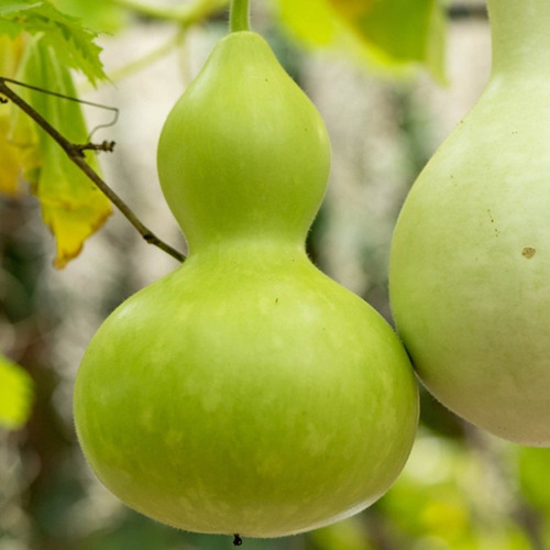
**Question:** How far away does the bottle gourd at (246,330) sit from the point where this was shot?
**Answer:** 628 mm

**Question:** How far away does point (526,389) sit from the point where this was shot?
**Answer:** 652 mm

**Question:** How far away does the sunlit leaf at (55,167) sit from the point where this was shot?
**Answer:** 801 mm

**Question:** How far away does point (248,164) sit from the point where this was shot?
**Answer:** 675 mm

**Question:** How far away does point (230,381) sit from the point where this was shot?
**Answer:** 618 mm

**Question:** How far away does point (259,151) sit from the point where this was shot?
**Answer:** 674 mm

